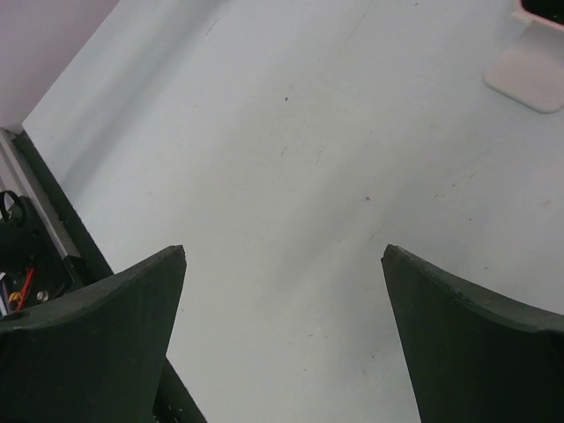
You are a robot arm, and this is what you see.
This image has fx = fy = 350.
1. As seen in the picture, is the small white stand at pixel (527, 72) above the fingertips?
yes
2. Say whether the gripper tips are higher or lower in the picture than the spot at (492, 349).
higher
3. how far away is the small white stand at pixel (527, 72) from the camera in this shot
about 28 cm
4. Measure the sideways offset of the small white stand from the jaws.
right 20 cm
